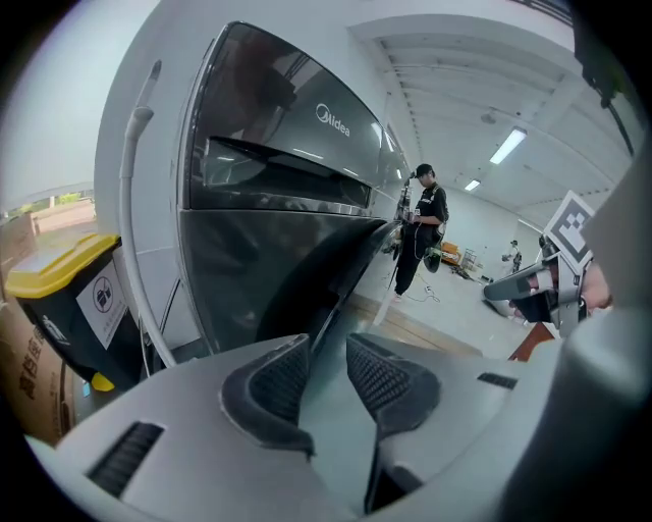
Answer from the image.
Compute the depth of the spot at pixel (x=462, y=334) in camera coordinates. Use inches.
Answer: 54.7
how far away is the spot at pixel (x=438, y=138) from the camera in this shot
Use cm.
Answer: 219.8
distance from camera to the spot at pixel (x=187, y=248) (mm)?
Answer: 74
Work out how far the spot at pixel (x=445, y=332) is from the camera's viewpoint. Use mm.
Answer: 1410
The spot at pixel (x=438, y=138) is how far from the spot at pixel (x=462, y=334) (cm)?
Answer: 354.1
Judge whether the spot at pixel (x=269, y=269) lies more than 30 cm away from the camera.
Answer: nope
